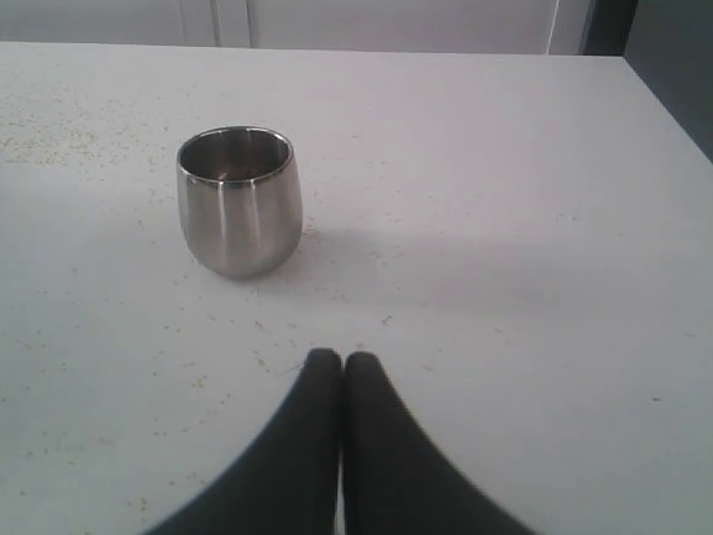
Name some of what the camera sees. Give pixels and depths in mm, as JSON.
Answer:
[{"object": "steel cup", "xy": [239, 204], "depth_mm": 349}]

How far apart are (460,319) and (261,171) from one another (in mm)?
158

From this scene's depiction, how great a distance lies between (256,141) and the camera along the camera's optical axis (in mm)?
388

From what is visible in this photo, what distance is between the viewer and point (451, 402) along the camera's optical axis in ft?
1.050

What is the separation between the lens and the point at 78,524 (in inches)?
10.64

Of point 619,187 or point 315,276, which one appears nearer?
point 315,276

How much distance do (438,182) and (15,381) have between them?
12.48 inches

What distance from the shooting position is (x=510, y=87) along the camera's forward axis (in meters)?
0.619

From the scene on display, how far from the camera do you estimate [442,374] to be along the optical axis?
13.13 inches

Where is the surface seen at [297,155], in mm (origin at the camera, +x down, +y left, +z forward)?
(-96, 51, 514)

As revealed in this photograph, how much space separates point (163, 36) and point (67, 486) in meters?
0.722

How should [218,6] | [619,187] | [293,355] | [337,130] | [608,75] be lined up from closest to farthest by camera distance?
[293,355]
[619,187]
[337,130]
[608,75]
[218,6]

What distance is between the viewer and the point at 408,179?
19.05 inches

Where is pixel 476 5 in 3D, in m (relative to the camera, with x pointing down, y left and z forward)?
(-0.354, -0.162, 0.813)

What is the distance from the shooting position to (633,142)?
1.733 feet

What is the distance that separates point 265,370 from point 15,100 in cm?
44.6

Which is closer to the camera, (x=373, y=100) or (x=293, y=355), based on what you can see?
(x=293, y=355)

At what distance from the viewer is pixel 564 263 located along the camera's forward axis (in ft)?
1.326
